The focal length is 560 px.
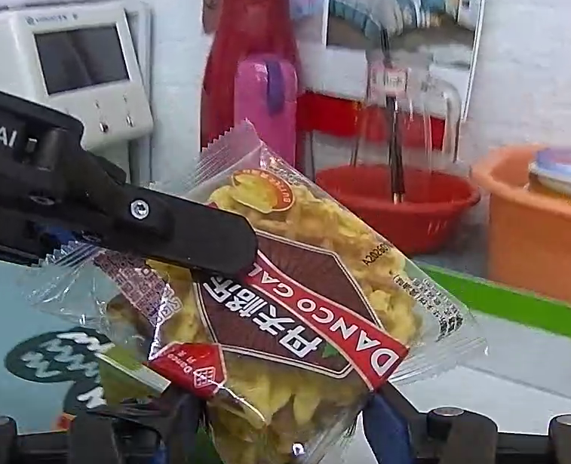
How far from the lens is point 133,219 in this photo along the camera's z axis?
0.129 m

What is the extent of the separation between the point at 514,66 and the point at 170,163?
528mm

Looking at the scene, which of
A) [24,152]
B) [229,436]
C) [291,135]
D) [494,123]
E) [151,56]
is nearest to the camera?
[24,152]

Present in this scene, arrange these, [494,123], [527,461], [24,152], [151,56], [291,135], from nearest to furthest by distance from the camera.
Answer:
[527,461]
[24,152]
[291,135]
[494,123]
[151,56]

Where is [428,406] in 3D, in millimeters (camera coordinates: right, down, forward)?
(88, 107, 328)

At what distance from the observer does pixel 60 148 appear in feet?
0.347

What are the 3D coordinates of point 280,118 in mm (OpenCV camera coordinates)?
(-4, -106, 519)

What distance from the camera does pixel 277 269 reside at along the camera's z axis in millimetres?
145

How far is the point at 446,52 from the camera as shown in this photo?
0.579 m

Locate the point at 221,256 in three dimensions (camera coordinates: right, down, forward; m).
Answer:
(-0.016, 0.006, 0.138)

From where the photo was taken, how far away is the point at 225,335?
130 millimetres

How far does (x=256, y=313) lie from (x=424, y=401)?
23.4 centimetres

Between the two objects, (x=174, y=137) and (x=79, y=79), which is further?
(x=174, y=137)

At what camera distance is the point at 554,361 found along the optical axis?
1.064ft

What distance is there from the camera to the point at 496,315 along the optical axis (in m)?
0.341

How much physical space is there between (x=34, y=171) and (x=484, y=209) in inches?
22.56

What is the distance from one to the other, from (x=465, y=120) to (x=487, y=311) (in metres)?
0.312

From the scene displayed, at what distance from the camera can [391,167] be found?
1.959 feet

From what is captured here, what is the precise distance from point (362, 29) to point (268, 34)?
0.374 ft

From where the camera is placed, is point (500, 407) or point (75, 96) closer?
point (500, 407)

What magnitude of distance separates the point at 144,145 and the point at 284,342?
783 millimetres

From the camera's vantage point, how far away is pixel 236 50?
1.968ft
